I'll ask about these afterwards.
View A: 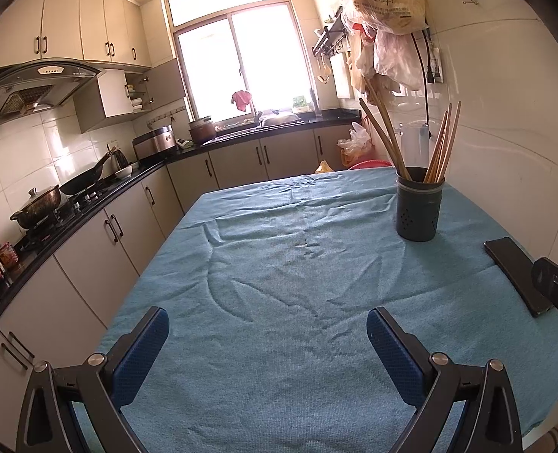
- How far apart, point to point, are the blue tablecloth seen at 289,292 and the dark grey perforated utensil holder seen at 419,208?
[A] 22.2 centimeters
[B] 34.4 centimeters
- A
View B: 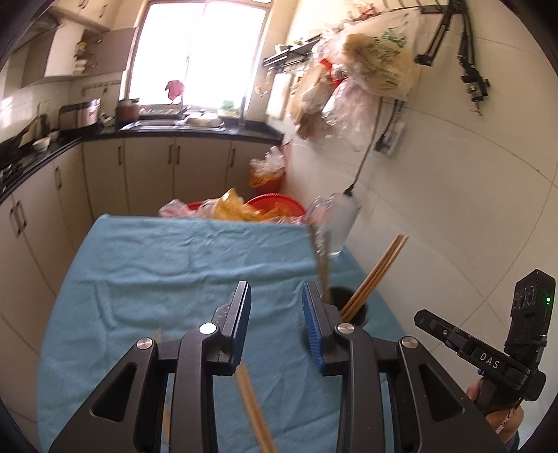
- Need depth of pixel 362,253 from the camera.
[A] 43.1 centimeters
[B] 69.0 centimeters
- B
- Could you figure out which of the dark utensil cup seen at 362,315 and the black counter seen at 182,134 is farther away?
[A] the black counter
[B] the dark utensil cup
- A
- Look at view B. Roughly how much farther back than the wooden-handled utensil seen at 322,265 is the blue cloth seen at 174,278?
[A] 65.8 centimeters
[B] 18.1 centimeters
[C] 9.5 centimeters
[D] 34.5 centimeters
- C
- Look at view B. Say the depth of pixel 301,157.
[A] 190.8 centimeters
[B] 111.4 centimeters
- B
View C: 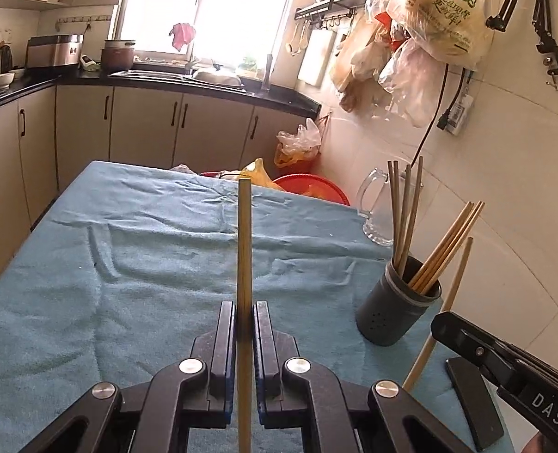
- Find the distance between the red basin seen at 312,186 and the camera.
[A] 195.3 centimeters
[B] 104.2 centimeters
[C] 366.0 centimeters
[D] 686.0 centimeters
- B
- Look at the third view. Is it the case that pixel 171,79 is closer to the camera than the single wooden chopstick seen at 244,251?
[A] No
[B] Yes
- A
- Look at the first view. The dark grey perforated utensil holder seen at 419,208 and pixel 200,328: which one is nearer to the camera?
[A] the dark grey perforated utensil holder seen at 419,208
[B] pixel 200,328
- B
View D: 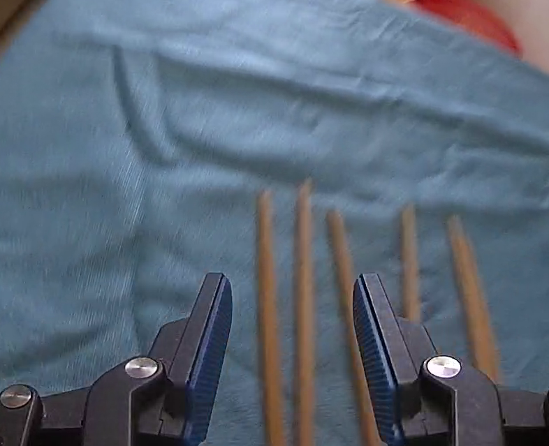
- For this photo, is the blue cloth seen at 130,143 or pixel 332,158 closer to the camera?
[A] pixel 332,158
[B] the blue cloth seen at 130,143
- B
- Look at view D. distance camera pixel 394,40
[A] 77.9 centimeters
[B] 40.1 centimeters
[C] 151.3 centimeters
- B
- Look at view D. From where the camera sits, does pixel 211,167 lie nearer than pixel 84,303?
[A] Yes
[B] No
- B
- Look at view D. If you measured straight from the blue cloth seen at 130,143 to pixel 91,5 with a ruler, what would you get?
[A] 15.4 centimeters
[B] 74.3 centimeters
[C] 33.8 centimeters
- A
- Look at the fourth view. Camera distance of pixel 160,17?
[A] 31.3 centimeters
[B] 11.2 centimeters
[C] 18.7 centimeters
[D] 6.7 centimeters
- A
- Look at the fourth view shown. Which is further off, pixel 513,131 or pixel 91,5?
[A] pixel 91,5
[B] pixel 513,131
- B
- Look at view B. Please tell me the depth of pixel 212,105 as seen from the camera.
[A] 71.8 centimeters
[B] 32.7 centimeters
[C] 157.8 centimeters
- C
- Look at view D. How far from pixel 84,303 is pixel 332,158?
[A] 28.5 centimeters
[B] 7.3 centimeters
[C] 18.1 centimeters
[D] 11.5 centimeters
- C
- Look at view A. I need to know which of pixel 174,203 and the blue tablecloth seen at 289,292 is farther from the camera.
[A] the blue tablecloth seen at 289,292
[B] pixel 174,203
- B
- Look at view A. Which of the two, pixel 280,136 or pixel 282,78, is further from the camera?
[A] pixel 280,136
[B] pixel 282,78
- B
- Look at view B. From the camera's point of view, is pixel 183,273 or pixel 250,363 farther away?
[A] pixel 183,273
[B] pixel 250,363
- A
